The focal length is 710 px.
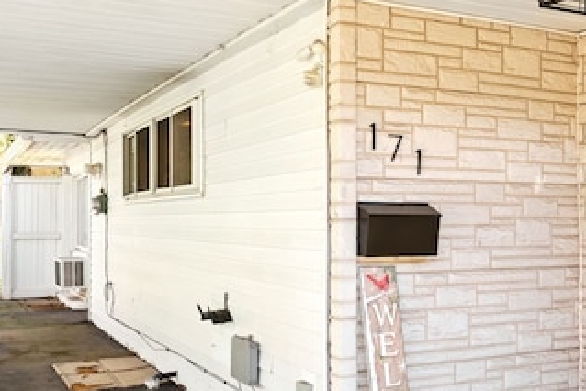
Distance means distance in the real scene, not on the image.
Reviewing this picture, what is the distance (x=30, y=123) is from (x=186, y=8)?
554cm

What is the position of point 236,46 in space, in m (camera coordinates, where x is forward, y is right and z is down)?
(4.80, -0.37, -0.98)

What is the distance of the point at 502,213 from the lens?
398 cm

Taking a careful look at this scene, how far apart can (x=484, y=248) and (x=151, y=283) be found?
411 cm

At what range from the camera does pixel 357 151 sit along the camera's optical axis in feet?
11.8

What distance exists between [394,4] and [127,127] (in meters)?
4.74

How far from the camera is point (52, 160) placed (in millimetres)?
13472

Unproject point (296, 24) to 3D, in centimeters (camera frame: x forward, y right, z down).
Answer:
(410, 2, -96)

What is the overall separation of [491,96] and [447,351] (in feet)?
4.69

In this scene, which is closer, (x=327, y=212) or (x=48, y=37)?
(x=327, y=212)

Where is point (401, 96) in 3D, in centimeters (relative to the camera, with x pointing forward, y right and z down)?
(373, 57, -51)

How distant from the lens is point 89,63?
5.51 meters

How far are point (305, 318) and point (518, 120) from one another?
1.65 m

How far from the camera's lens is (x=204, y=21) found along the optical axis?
4292mm

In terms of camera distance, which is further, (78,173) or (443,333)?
(78,173)

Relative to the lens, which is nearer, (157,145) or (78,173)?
(157,145)

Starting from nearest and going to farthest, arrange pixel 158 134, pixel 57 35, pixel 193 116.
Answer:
pixel 57 35 < pixel 193 116 < pixel 158 134

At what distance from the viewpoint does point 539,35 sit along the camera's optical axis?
4141 millimetres

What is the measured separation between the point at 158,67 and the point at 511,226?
3.06 m

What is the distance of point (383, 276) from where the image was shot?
356cm

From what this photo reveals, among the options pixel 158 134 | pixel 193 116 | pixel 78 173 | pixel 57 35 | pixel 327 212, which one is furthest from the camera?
pixel 78 173

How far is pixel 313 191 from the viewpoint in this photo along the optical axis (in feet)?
12.5

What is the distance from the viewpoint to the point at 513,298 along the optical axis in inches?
156
